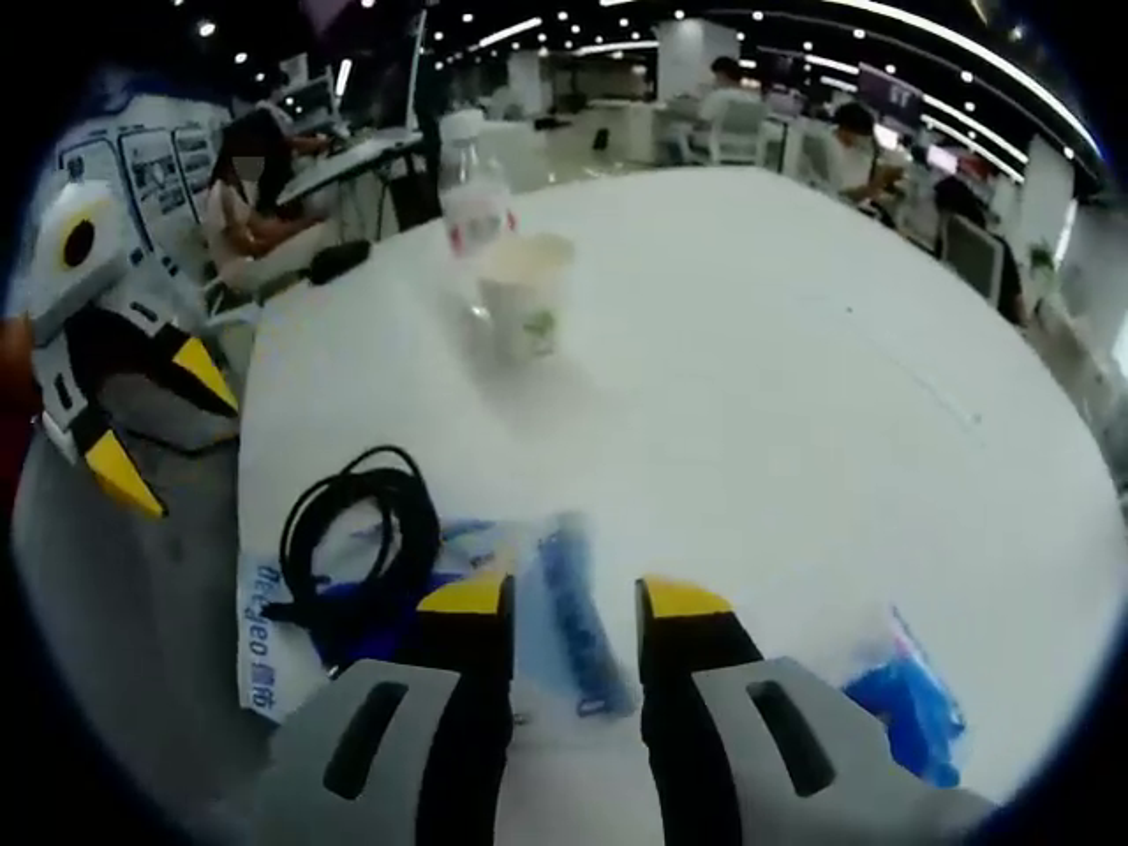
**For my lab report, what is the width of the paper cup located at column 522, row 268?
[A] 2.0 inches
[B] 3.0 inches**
[A] 2.0 inches

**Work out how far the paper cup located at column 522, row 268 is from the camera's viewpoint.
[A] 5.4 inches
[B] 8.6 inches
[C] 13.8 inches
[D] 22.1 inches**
[B] 8.6 inches

